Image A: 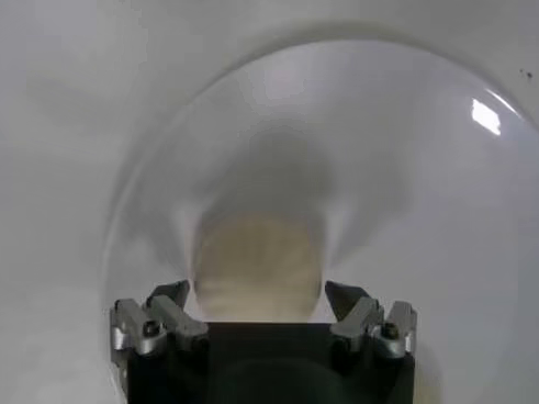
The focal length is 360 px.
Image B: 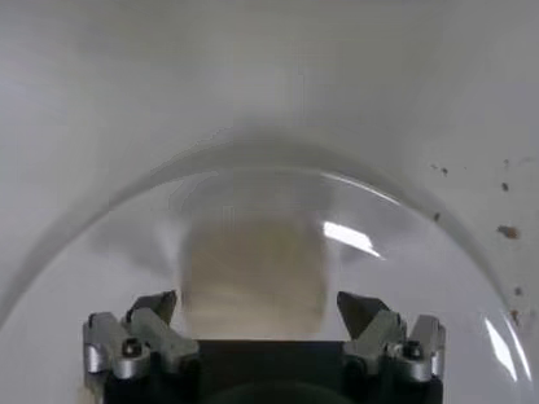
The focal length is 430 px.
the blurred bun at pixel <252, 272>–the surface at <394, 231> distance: 8.6 cm
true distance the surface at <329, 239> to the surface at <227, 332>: 8.0 cm
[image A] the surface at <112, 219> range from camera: 23.3 cm
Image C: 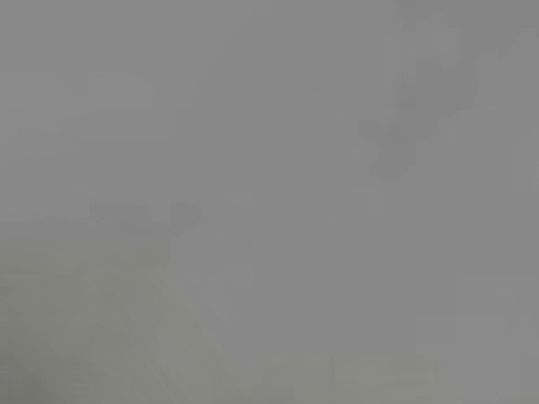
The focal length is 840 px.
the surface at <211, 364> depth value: 71.7 cm
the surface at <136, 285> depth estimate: 71.6 cm
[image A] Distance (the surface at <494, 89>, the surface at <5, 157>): 33.8 cm
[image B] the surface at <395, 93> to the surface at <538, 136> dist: 10.2 cm
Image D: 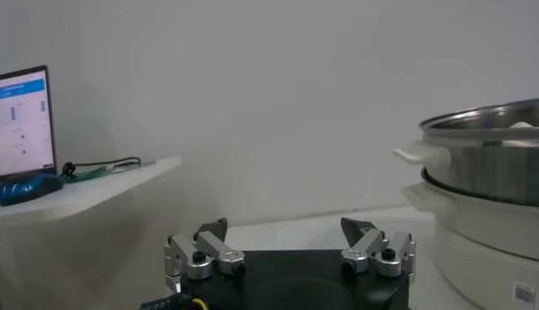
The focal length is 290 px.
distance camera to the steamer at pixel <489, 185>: 28.6 cm
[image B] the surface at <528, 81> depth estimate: 29.9 cm
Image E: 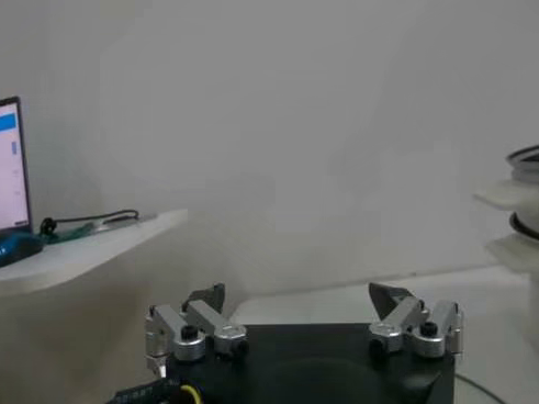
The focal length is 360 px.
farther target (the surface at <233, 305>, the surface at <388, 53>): the surface at <233, 305>
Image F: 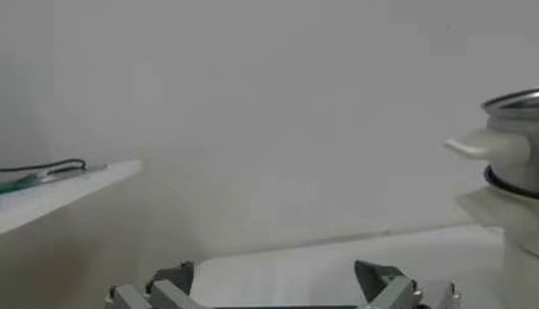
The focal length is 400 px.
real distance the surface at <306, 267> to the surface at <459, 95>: 36.9 cm
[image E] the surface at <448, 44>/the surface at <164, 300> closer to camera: the surface at <448, 44>
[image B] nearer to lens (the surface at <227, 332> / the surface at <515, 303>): the surface at <227, 332>
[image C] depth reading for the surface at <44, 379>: 73.2 cm
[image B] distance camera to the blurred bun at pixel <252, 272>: 24.5 cm
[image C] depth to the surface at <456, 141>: 68.1 cm
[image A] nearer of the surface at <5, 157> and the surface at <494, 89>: the surface at <5, 157>
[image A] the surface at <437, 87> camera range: 23.9 cm
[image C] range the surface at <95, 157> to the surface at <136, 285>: 11.3 cm
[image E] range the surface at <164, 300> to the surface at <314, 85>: 54.5 cm
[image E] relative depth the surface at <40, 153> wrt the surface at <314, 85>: 13.2 cm
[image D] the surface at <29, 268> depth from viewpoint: 88.5 cm
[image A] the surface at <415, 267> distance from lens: 26.3 cm
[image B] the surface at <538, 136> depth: 29.6 cm
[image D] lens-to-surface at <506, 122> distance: 44.3 cm
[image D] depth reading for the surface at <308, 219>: 69.8 cm
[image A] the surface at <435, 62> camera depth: 23.4 cm
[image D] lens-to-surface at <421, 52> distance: 62.5 cm
